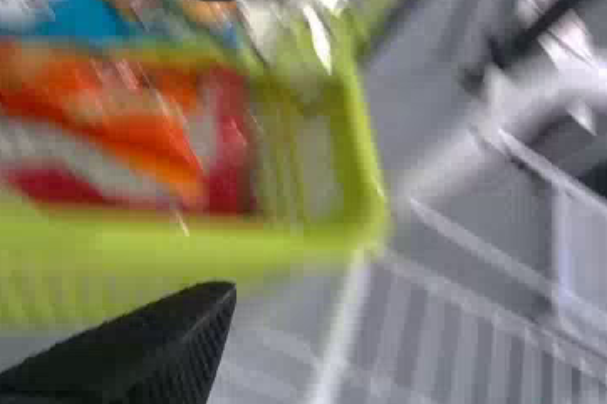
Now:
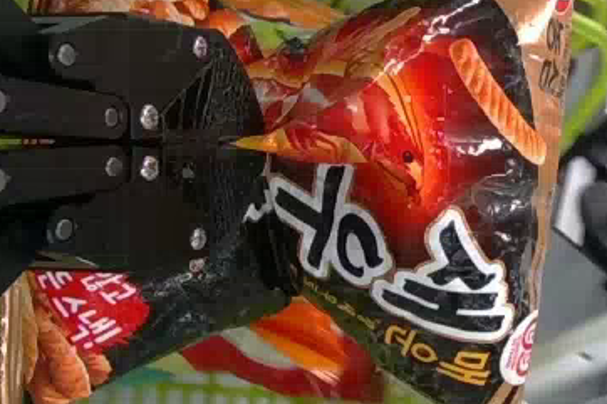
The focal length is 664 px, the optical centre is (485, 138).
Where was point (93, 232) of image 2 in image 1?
on the gripper
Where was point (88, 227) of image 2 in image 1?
on the gripper
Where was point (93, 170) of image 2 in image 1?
on the gripper
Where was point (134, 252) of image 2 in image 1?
on the gripper
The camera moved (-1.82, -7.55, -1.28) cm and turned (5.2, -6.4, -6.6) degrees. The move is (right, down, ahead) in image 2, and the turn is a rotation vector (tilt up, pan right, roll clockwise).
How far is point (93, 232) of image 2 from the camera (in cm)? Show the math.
In image 1: it moves with the camera, so can't triangulate
Estimated depth ≈ 11.6 cm
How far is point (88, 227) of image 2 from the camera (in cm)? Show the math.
In image 1: it moves with the camera, so can't triangulate
Estimated depth ≈ 11.5 cm
